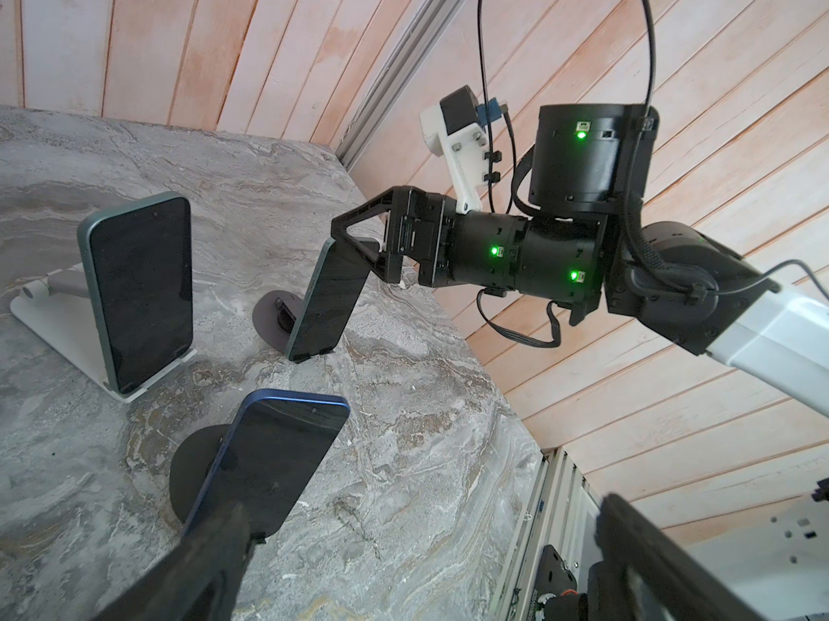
Q1. From what you can see, is the green phone at pixel column 134, row 239 too wide to fit between fingers opened to 0.2 meters?
A1. No

Q2. For the white stand at pixel column 57, row 314, the stationary target, which direction must the blue phone at pixel column 285, row 426 be moved horizontally in the image?
A2. left

Q3. To drag the white stand at pixel column 57, row 314 across to the blue phone at pixel column 285, row 426, does it go up or down in the image?
A3. down

Q4. For the green phone at pixel column 134, row 239 to end up at the blue phone at pixel column 285, row 426, does it shift right or left?
A4. right

Q5. To reach the green phone at pixel column 134, row 239 in this image, which way should the blue phone at pixel column 285, row 426 go vertically?
A5. up

